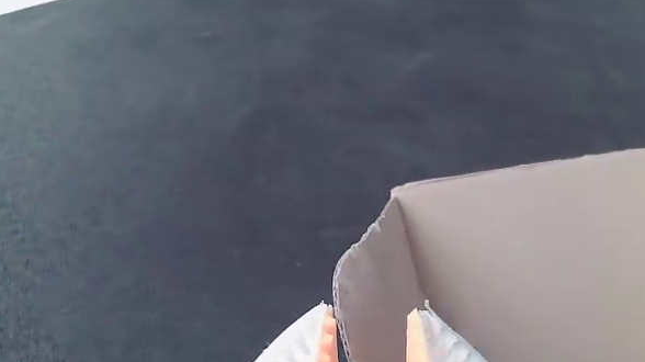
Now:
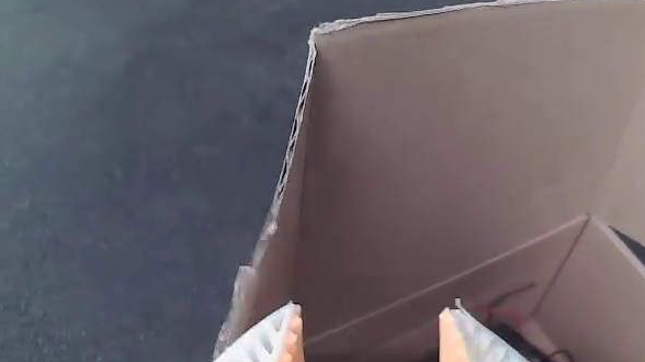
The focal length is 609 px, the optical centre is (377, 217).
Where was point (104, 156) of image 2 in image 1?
[222, 236]
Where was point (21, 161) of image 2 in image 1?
[122, 231]
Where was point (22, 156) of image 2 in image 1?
[123, 224]
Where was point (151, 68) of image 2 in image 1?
[275, 132]
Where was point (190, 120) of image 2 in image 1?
[321, 201]
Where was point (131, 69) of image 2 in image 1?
[251, 131]
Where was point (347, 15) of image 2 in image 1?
[487, 83]
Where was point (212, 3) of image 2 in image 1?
[340, 57]
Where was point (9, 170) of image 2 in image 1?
[107, 239]
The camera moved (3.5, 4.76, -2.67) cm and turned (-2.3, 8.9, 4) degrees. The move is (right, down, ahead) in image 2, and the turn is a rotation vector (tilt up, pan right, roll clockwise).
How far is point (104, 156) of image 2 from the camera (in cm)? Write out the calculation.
Same point in image 1: (222, 236)
Lens distortion: too large to triangulate
Estimated depth ≈ 37.3 cm
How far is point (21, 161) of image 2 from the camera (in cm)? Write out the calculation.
Same point in image 1: (122, 231)
Lens distortion: too large to triangulate
Estimated depth ≈ 35.7 cm
